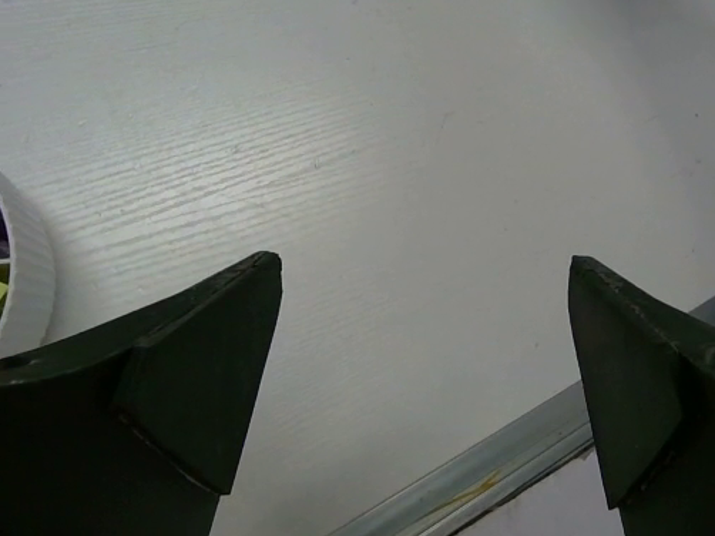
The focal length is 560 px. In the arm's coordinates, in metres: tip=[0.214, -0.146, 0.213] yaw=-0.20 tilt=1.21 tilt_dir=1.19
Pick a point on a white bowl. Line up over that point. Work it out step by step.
White bowl: at (27, 307)
Going straight down, the gripper lands at: (293, 319)
Gap right in the image ≈ -0.119 m
Gap up in the image ≈ -0.004 m
Image right, in the arm's axes = (cos(yaw), sin(yaw)) = (cos(-0.20), sin(-0.20)) = (0.980, -0.199)
Image up, in the arm's axes = (-sin(yaw), cos(yaw)) = (0.199, 0.980)
Move = gap right × image right + gap up × image up = -0.119 × (0.980, -0.199) + (-0.004) × (0.199, 0.980) = (-0.117, 0.020) m
Target = tip + move = (0.214, -0.146) + (-0.117, 0.020) = (0.097, -0.126) m
Distance to move = √((-0.117)² + 0.020²) = 0.119 m
Lined up before the move (within 0.02 m)? 0.119 ≥ 0.02, so no
